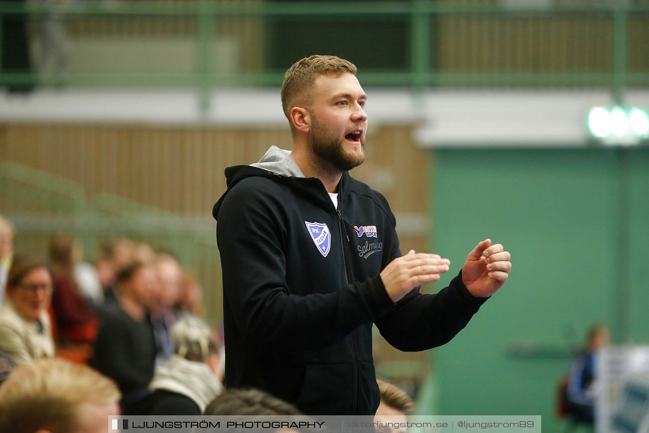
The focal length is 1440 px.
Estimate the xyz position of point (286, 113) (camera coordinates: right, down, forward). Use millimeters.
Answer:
(-112, -300, 4211)

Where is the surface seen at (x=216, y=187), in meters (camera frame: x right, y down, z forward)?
(-1.39, -0.37, 18.48)

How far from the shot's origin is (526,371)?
1772 centimetres

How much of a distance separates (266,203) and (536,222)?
1448cm

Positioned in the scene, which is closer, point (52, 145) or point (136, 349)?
point (136, 349)

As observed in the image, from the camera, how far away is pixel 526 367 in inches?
698

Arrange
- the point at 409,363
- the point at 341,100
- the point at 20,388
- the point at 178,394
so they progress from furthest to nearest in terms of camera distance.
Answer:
the point at 409,363 > the point at 178,394 > the point at 341,100 > the point at 20,388

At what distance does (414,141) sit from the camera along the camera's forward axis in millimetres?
18234

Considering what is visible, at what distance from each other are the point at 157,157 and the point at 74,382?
1555 centimetres

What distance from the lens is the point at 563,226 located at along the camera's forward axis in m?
18.0

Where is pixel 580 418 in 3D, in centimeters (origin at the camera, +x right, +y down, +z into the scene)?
(262, 207, 1478)

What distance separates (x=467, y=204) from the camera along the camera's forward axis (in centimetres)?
1827

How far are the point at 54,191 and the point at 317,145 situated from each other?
47.4 feet

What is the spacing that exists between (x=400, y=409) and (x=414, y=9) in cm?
1306

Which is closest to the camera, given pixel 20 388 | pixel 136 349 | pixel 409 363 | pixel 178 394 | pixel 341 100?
pixel 20 388

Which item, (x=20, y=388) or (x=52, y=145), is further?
(x=52, y=145)

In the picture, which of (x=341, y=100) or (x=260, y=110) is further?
(x=260, y=110)

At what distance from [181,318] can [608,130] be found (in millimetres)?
7441

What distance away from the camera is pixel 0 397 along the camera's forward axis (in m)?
3.02

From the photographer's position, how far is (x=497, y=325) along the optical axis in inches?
700

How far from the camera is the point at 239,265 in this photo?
367 cm

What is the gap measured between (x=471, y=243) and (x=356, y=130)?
14.2 m

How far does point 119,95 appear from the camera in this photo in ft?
60.8
